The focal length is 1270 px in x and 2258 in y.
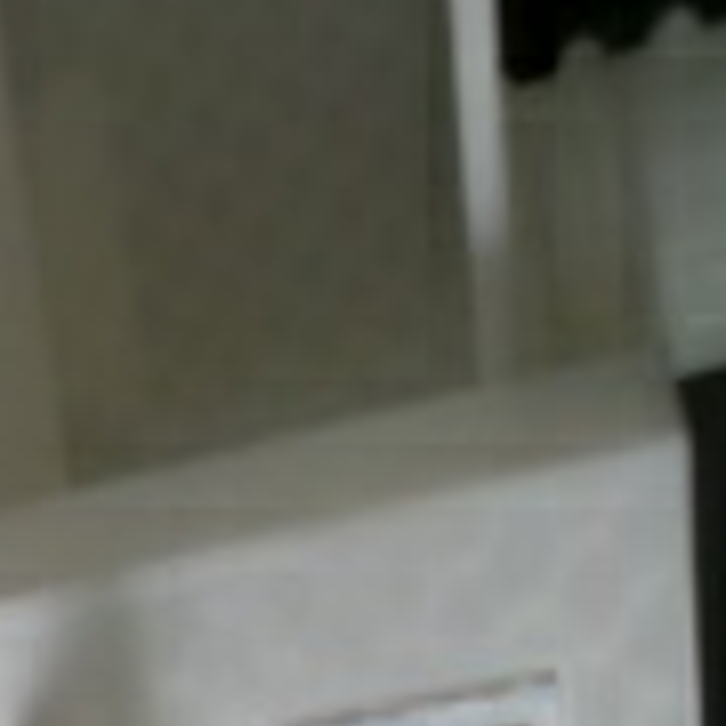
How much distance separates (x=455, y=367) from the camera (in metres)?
0.169

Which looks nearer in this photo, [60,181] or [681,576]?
[681,576]

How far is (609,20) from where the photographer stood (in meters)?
0.159

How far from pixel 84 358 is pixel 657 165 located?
79 mm

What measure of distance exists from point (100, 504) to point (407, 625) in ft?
0.099

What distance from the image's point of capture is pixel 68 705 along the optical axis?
117 millimetres

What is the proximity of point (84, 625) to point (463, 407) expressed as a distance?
0.119 feet

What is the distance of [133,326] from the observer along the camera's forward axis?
16.8cm

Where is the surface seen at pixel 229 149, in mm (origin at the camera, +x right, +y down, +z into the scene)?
(-17, -15, 163)

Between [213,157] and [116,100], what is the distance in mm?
13

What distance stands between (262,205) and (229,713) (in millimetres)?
56

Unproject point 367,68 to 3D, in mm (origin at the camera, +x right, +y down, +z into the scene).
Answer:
(0, -21, 160)

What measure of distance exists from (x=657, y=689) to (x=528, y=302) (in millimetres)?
24

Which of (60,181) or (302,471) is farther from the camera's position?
(60,181)

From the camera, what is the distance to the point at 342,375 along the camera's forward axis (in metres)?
0.169

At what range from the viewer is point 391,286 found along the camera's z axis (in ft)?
0.546

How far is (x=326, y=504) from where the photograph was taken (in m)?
0.113

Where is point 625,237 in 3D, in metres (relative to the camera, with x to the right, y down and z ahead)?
(0.025, -0.007, 0.124)

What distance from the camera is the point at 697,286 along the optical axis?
12.5 cm

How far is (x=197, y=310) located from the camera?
0.167m

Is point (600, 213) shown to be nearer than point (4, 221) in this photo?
Yes
